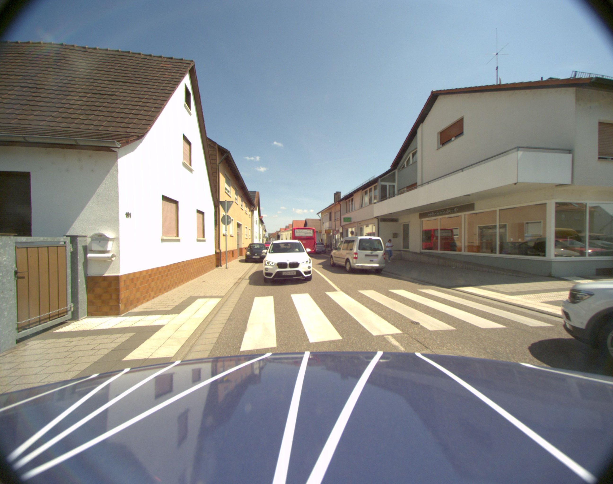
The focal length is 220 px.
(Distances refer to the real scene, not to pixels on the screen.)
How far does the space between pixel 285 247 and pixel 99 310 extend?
5998 mm

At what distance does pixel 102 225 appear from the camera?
4302 mm

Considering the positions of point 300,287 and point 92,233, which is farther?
point 300,287

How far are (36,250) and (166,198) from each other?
10.7 ft

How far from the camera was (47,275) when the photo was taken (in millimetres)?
3666

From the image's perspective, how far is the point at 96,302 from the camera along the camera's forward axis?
4246 millimetres

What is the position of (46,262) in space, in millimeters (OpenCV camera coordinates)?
(-4437, 306, 3655)

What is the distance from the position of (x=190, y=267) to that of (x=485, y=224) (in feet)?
62.5

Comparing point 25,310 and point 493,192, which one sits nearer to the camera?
point 25,310

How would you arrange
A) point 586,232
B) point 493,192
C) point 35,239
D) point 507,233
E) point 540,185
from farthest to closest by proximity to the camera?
point 507,233 > point 586,232 > point 493,192 > point 540,185 > point 35,239

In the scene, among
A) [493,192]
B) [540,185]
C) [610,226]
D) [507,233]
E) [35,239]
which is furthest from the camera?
[507,233]

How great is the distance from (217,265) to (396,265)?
434 inches

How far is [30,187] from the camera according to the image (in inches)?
160

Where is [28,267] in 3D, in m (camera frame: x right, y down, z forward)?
(-4.38, 0.37, 3.38)

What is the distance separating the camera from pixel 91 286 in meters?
4.24

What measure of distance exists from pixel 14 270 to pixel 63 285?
2.75ft

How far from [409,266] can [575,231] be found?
8.06 meters

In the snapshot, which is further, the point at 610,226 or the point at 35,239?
the point at 610,226

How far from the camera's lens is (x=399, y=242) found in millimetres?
18560

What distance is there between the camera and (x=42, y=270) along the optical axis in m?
3.61

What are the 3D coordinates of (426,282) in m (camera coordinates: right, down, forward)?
(4.83, 1.53, 8.75)

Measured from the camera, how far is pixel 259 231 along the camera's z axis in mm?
47288

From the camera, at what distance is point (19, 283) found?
10.7ft
